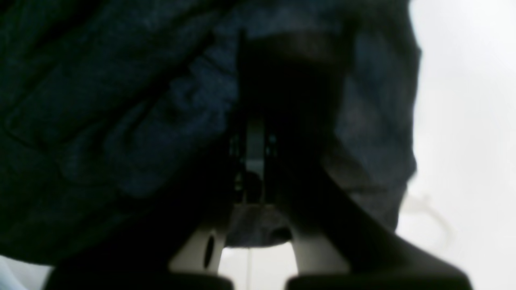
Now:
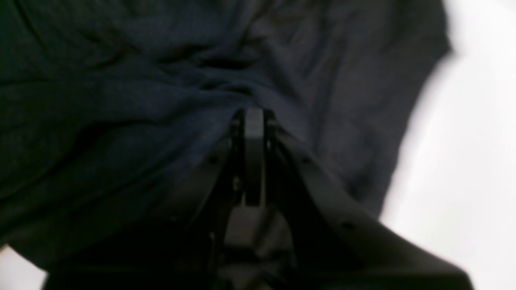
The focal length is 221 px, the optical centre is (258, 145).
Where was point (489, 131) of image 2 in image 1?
out of view
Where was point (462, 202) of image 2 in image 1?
[502, 182]
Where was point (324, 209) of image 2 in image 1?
on the gripper
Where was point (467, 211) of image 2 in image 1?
[506, 194]
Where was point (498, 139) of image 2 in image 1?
out of view
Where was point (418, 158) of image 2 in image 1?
[438, 121]
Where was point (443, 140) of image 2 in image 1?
[492, 82]
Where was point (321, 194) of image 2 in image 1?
on the gripper
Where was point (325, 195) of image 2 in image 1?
on the gripper
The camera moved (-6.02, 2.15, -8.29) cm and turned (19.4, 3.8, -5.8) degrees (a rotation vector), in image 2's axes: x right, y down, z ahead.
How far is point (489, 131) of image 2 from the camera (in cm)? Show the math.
Same point in image 1: out of view, so can't triangulate
Depth ≈ 18.7 cm
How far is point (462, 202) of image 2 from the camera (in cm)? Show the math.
Same point in image 1: (502, 182)
Lens distortion: too large to triangulate
Depth ≈ 19.3 cm
